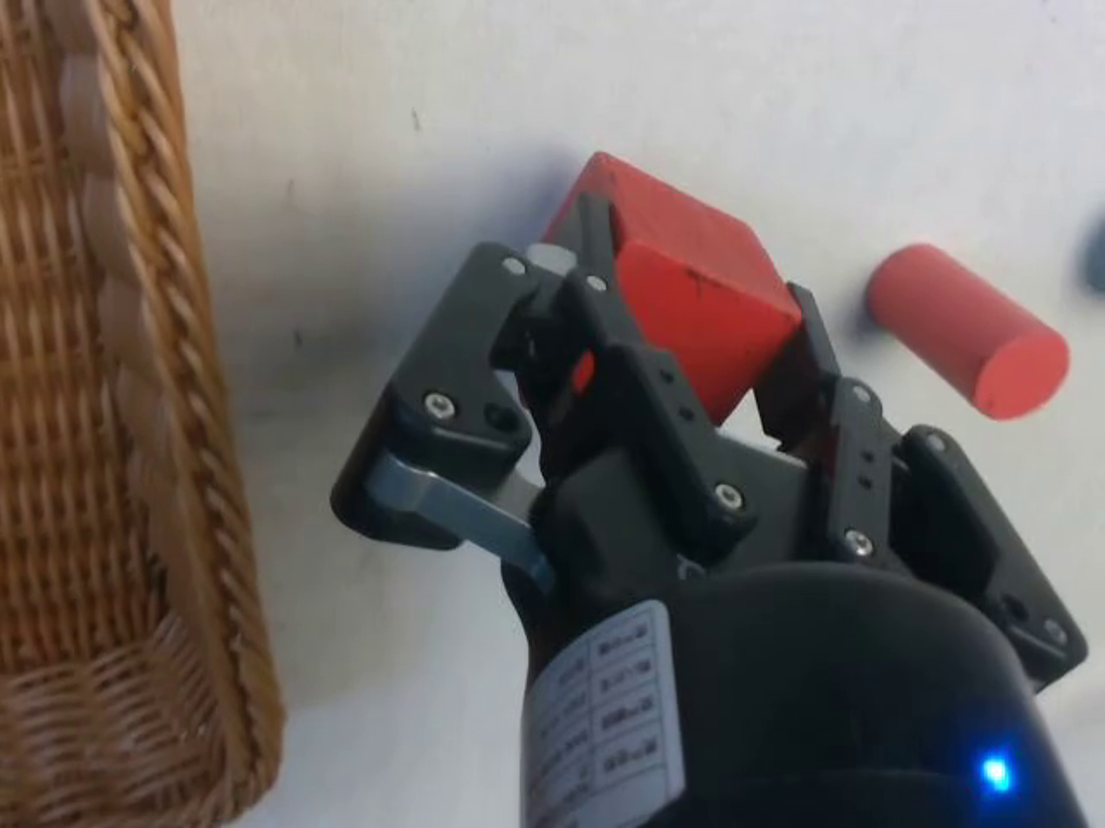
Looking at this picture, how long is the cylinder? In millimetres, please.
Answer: At full length, the cylinder measures close to 65 mm.
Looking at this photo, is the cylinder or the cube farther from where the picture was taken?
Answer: Measured from the camera, the farther of the cylinder and the cube is the cylinder.
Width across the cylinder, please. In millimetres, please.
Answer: Measured across, the cylinder comes to 29 mm.
